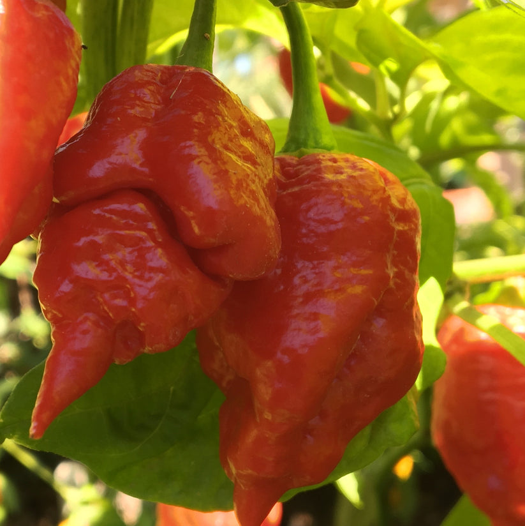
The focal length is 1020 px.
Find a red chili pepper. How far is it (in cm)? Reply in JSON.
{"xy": [192, 208], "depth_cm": 15.3}
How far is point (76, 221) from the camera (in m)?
0.152
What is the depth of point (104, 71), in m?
0.215
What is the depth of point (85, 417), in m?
0.193
